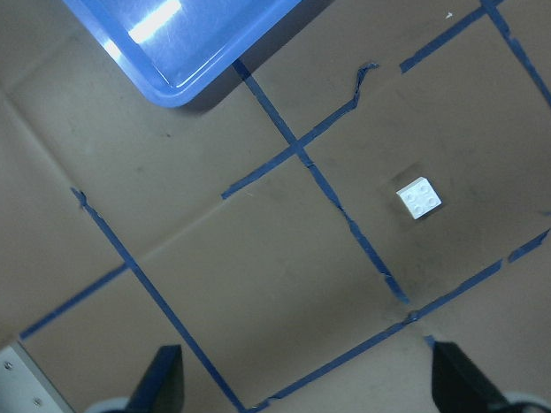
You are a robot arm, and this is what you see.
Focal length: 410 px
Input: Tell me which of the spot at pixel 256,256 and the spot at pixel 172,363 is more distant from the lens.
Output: The spot at pixel 256,256
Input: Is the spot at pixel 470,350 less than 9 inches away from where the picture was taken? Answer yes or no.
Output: No
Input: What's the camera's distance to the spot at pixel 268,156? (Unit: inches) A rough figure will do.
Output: 18 inches
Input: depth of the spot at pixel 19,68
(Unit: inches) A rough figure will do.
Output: 18 inches
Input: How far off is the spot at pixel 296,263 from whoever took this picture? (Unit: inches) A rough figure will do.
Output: 19 inches
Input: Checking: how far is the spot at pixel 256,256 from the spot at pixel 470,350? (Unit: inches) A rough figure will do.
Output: 11 inches
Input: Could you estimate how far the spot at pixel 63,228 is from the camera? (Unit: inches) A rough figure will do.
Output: 19 inches
